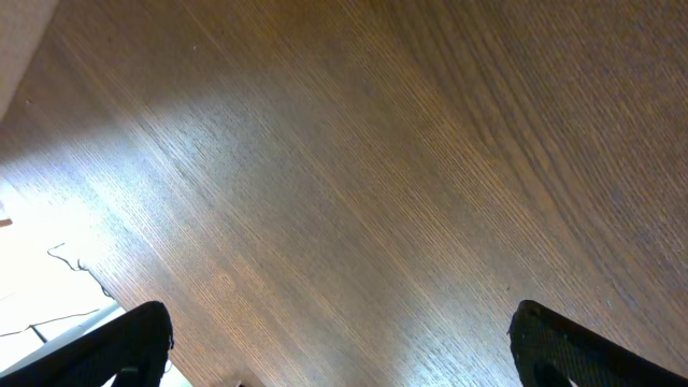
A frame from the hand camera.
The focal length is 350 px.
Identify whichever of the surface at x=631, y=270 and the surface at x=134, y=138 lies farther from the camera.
The surface at x=134, y=138.
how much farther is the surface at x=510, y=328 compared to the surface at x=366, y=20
3.3 cm.
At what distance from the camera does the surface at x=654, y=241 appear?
20.9 cm.
